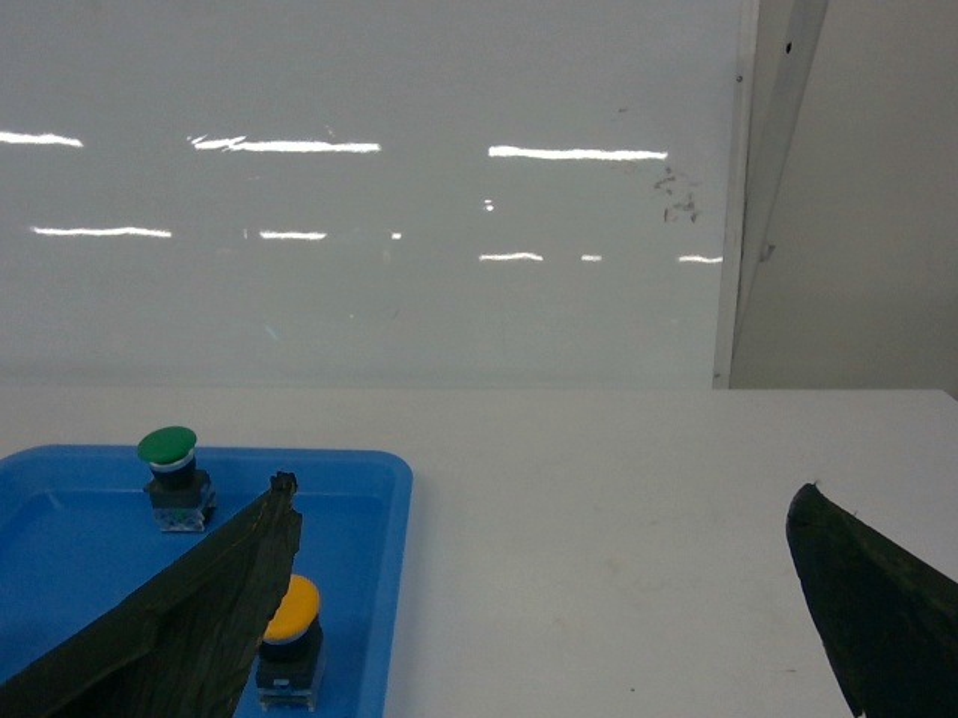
gripper opening for the green button (millimeters) ... 38
depth of the green button (millimeters) ... 412
